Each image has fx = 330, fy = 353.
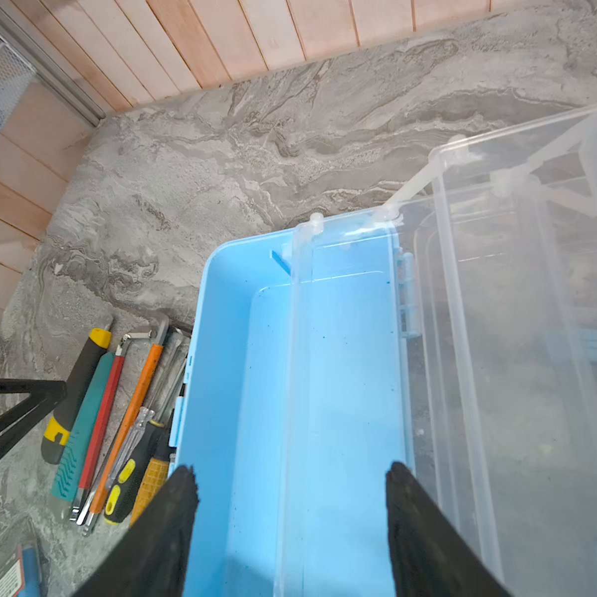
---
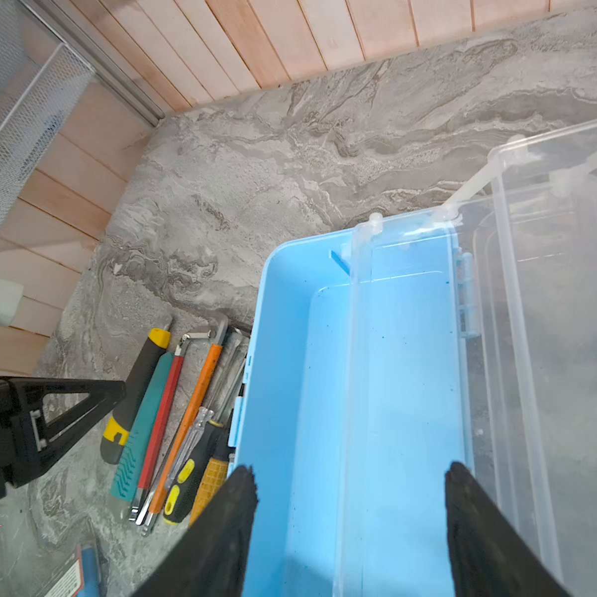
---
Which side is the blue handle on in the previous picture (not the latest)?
left
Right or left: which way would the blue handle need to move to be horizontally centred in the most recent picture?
right
